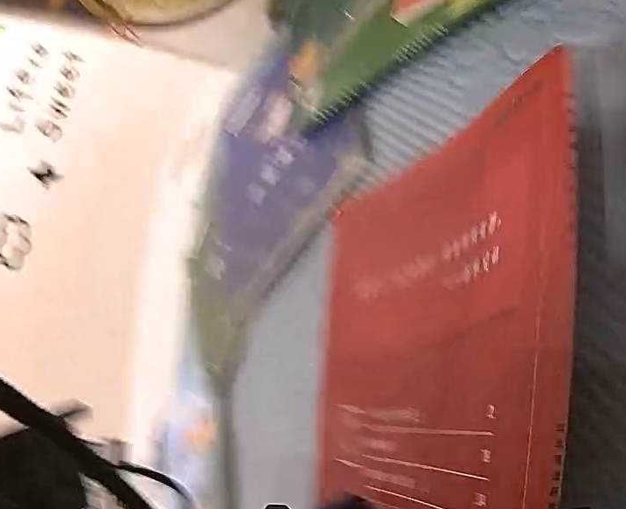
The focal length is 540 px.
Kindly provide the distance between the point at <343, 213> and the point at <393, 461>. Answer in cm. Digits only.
13.6

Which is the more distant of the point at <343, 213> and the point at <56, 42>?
point at <56, 42>

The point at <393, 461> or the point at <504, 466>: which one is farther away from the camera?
point at <393, 461>

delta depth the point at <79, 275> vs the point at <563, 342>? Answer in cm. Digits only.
157.2

